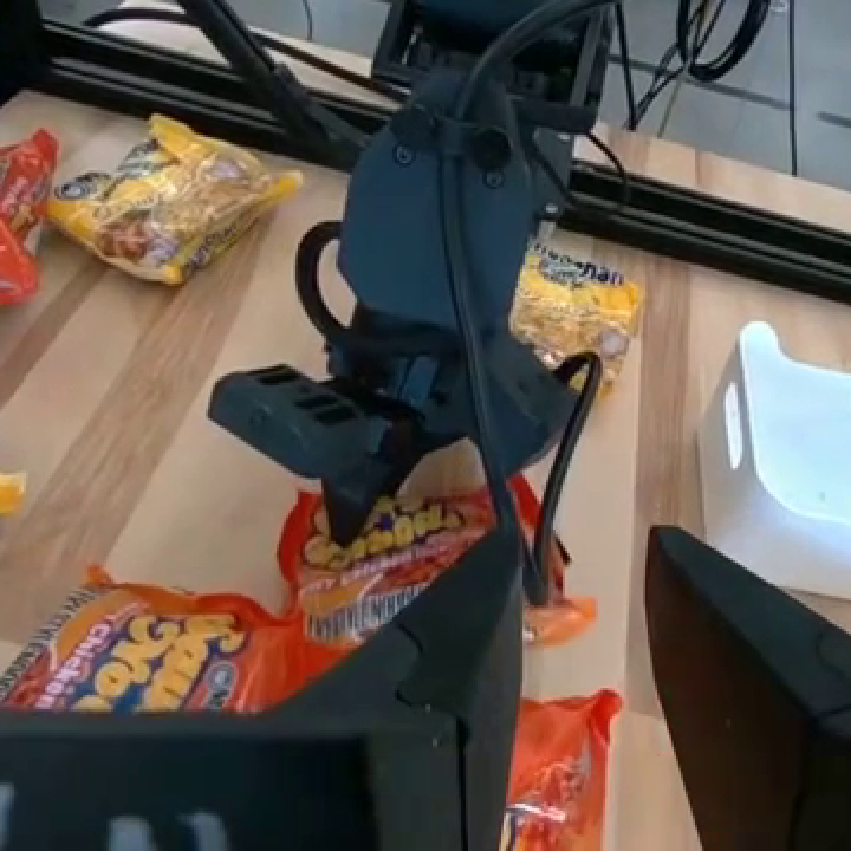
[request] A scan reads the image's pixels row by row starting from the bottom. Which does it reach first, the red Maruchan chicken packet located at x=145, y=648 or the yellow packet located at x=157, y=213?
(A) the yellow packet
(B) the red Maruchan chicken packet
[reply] (B) the red Maruchan chicken packet
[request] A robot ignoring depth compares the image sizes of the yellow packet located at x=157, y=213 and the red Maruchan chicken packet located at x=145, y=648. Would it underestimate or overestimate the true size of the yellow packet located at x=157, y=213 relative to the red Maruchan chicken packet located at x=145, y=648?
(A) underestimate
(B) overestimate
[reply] (A) underestimate
